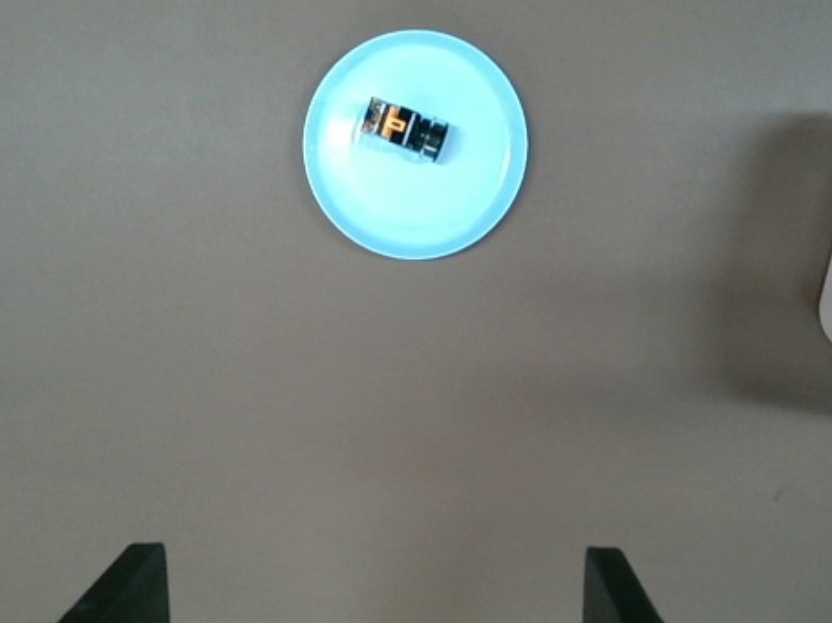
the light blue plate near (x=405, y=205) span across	18.4cm
